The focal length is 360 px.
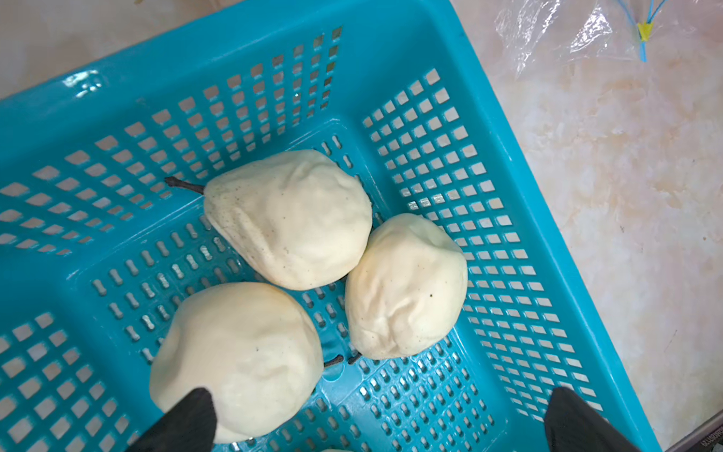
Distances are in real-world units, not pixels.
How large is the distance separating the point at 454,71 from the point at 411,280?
0.106 metres

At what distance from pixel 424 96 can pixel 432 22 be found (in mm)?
37

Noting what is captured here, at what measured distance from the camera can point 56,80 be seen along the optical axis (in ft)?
0.394

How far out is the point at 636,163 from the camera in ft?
1.173

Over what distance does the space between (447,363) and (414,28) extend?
230mm

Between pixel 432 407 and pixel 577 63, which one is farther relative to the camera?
pixel 577 63

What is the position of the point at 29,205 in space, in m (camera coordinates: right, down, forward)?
(-0.127, -0.008, 0.146)

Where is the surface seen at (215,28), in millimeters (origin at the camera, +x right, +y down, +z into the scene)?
(-54, -70, 134)

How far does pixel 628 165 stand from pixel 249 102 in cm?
37.8

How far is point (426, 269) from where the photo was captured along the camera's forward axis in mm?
202

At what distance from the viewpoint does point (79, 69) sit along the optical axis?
12.2cm

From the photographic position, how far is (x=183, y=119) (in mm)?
156

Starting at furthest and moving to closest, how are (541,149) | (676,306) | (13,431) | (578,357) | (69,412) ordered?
(676,306)
(541,149)
(578,357)
(69,412)
(13,431)

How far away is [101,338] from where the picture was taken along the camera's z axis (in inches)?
8.39

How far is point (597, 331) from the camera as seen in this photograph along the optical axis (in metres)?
0.198

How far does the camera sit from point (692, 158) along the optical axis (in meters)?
0.388

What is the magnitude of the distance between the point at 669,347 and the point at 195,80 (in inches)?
19.38

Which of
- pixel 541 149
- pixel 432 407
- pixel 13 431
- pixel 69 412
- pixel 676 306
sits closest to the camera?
pixel 13 431

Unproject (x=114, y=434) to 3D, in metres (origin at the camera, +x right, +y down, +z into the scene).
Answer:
(-0.122, 0.097, 0.195)

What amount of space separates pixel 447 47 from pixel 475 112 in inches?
1.28

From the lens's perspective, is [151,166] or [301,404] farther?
[301,404]

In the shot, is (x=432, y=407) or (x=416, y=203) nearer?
(x=416, y=203)

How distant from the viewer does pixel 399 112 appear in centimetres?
21.4
